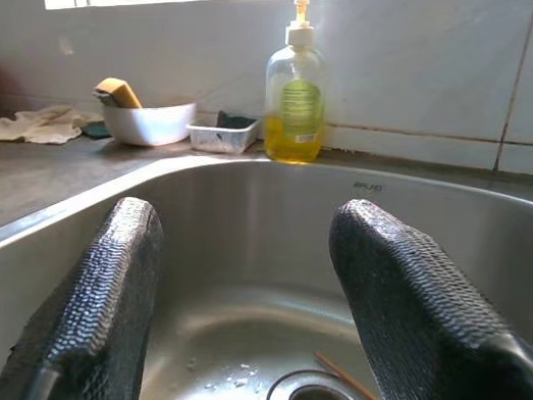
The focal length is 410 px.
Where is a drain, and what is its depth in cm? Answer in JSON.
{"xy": [309, 399], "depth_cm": 40.9}
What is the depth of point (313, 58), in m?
0.446
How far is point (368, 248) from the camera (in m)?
0.083
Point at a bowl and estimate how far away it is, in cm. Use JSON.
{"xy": [162, 126], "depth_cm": 51.7}
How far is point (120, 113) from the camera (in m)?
0.515
